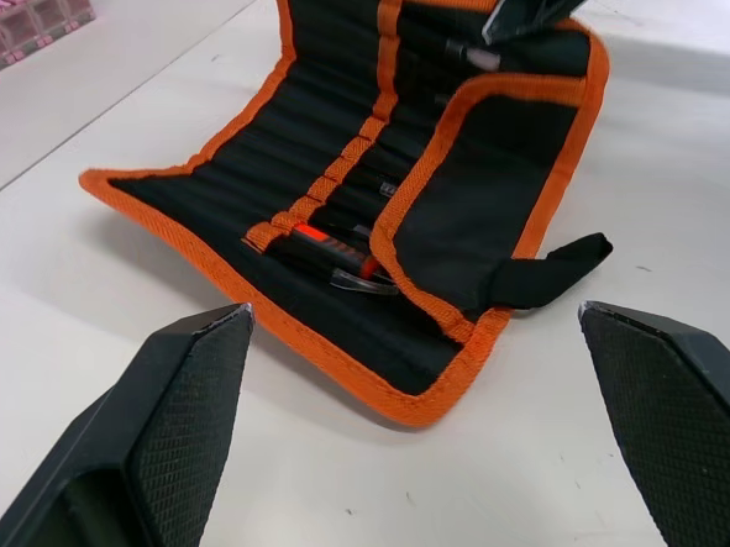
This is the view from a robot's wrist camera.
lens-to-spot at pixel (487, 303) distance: 180 mm
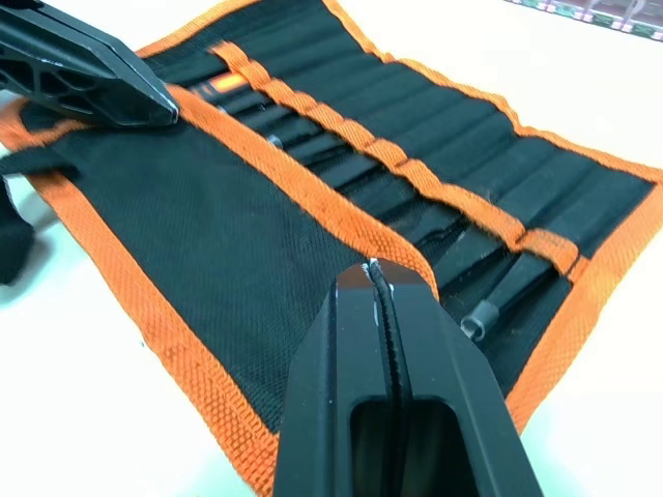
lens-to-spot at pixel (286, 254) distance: 115 mm
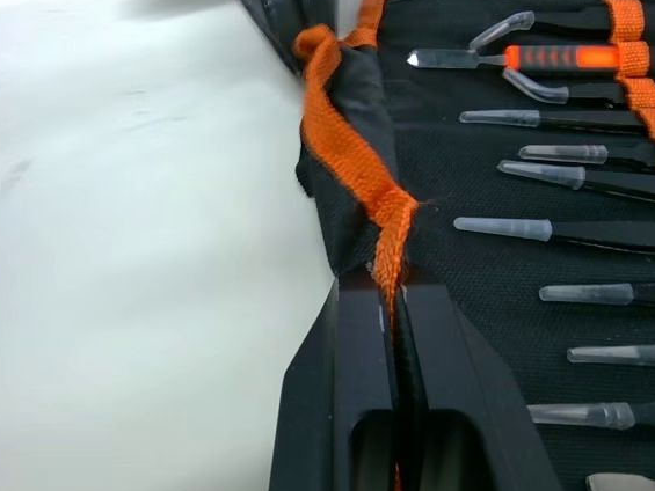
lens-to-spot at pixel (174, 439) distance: 101 mm
